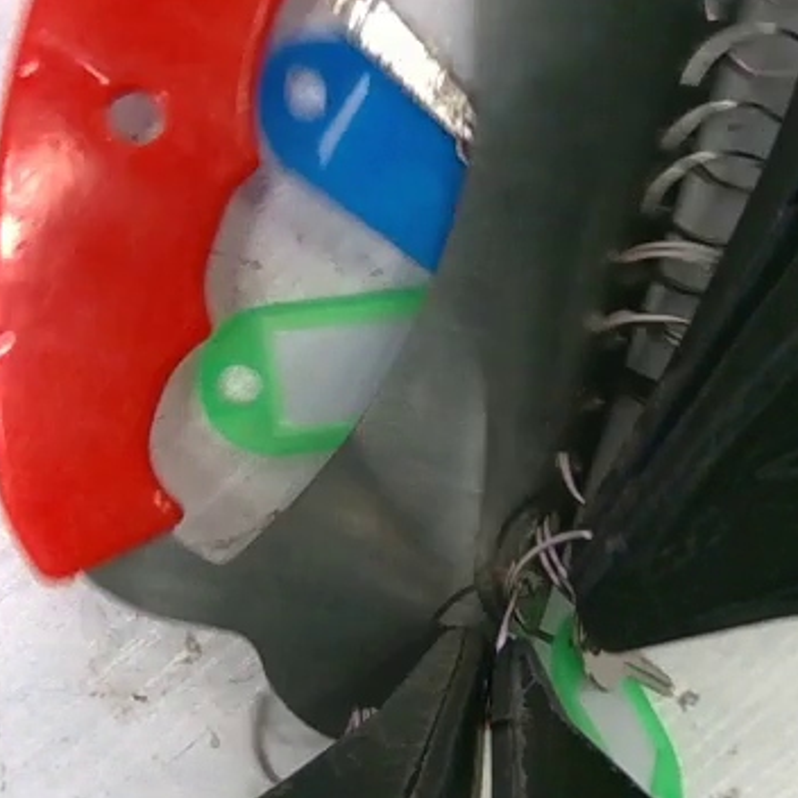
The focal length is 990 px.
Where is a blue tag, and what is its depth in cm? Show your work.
Position in the image: (357, 139)
Edges: (265, 66), (455, 205)
Span in pixels = √((455 - 265)² + (205 - 66)²) = 235 px
True span ≈ 3.1 cm
Depth = focal length · true span / span in pixels = 990 · 3.1 / 235 = 13.1 cm
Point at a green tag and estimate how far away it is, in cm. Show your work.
Position in the image: (298, 359)
Edges: (197, 390), (386, 368)
Span in pixels = √((386 - 197)² + (390 - 368)²) = 190 px
True span ≈ 2.8 cm
Depth = focal length · true span / span in pixels = 990 · 2.8 / 190 = 14.6 cm
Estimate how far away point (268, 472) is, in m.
0.151
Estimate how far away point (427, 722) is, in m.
0.104
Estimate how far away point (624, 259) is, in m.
0.149
